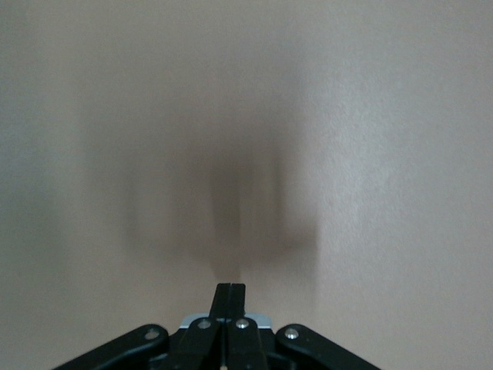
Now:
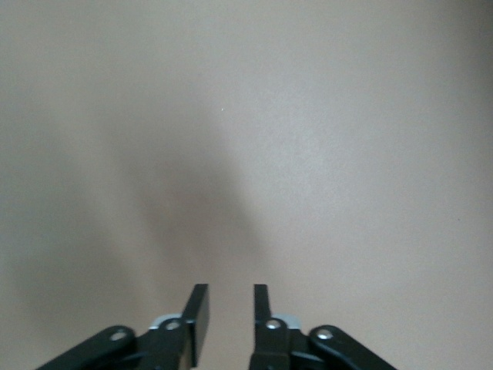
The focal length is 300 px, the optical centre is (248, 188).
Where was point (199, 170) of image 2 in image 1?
[408, 337]
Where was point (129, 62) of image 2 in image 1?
[384, 101]
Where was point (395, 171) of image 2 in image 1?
out of view
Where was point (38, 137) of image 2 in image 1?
[157, 161]
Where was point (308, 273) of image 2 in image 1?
out of view
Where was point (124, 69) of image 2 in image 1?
[367, 110]
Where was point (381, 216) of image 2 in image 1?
out of view
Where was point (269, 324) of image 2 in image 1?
on the gripper
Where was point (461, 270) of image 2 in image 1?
out of view
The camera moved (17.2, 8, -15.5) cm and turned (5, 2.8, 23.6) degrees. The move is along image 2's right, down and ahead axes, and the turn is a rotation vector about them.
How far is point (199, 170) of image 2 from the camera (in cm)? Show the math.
Same point in image 1: (408, 337)
Lens distortion: small
Without the rotation = (408, 337) rotated by (-5, -2.8, -23.6) degrees = (447, 289)
Shift in x = 447 - 199 = 248 px
Pixels from centre = 447 - 248 = 199 px
Depth = (focal length × move right - pixels from centre × move ahead) / shift = (300 × 17.2 - 199 × (-15.5)) / 248 = (5160 - (-3084.5)) / 248 = 8244.5 / 248 = 33.2 cm
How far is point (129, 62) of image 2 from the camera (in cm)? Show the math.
Same point in image 1: (384, 101)
Lens distortion: small
Without the rotation = (384, 101) rotated by (-5, -2.8, -23.6) degrees = (325, 88)
Shift in x = 325 - 129 = 196 px
Pixels from centre = 325 - 248 = 77 px
Depth = (focal length × move right - pixels from centre × move ahead) / shift = (300 × 17.2 - 77 × (-15.5)) / 196 = (5160 - (-1193.5)) / 196 = 6353.5 / 196 = 32.4 cm
